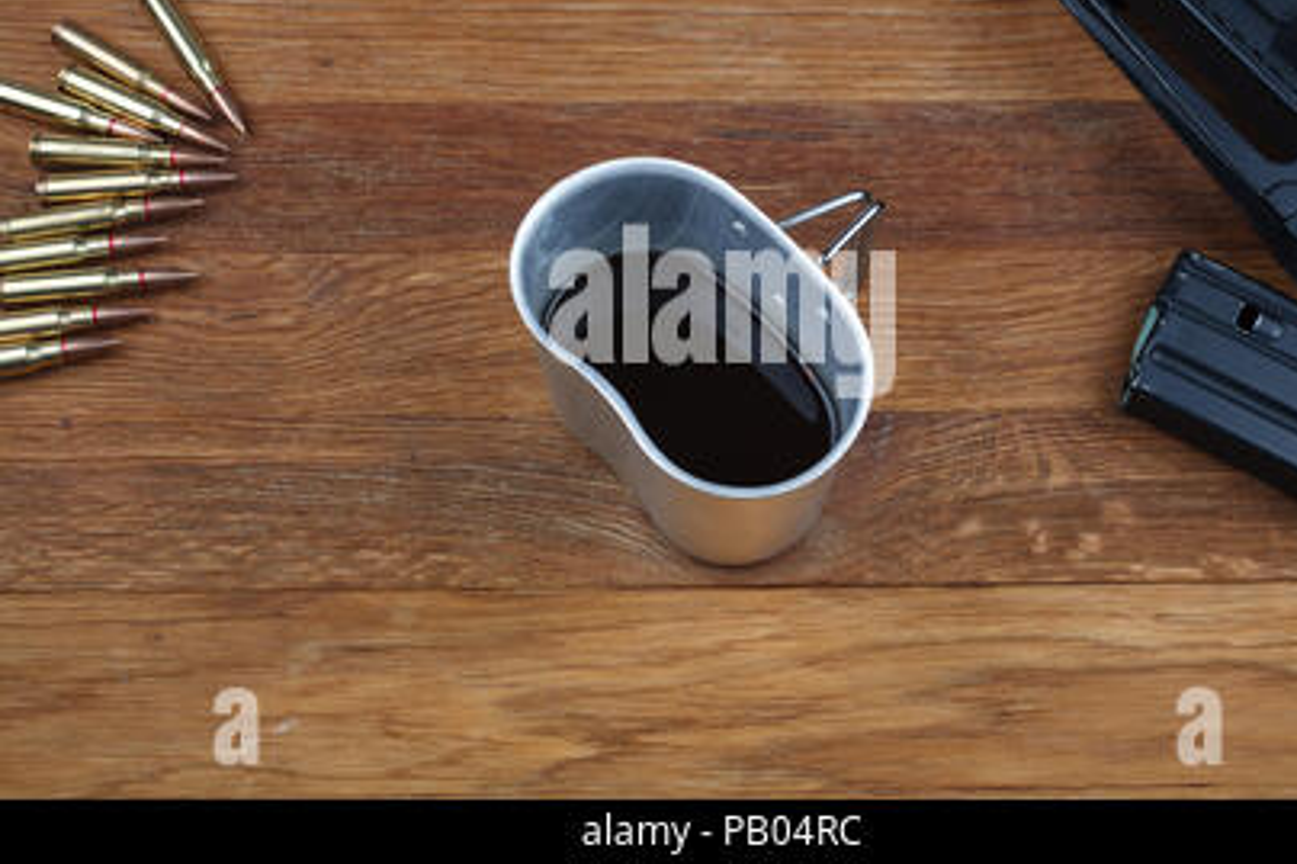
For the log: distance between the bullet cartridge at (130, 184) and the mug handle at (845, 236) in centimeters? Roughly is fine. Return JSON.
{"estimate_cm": 20}

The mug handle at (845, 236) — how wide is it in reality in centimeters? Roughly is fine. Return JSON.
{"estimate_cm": 3}

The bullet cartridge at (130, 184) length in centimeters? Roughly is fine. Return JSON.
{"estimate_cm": 6}

